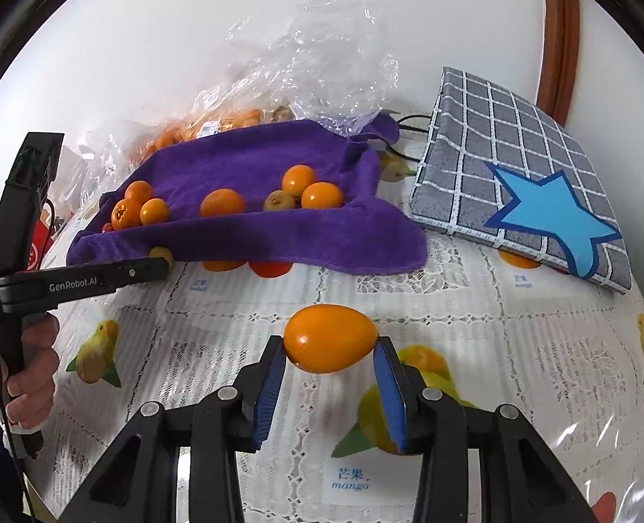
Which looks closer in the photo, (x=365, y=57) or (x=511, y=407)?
(x=511, y=407)

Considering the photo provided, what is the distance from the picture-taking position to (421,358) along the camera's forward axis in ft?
0.45

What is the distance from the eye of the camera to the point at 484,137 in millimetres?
245

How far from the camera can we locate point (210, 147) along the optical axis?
0.34 m

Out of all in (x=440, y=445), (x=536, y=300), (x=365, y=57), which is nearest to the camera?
(x=440, y=445)

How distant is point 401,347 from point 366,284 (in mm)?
50

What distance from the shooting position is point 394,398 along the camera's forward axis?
7.7cm

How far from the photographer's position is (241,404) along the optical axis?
0.07 metres

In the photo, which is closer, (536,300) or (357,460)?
(357,460)

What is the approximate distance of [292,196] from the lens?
0.22m

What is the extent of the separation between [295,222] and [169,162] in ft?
1.00

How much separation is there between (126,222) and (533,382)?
0.38 metres

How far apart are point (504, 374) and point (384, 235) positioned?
11.6cm

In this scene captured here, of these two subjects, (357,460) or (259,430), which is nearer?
(259,430)

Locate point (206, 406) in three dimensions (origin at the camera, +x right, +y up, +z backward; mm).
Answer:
(-36, -44, -67)

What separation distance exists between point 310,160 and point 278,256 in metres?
0.15

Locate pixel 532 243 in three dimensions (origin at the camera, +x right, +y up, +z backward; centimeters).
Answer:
(15.8, 1.6, -15.5)

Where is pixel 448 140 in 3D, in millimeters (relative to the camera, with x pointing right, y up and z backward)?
(132, 131, -239)

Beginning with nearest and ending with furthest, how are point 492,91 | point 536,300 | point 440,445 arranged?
point 440,445
point 536,300
point 492,91

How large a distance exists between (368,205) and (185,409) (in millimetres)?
148

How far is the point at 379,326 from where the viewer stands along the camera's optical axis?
153 millimetres

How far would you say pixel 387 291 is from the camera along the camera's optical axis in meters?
0.17

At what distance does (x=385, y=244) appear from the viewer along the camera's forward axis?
0.556ft
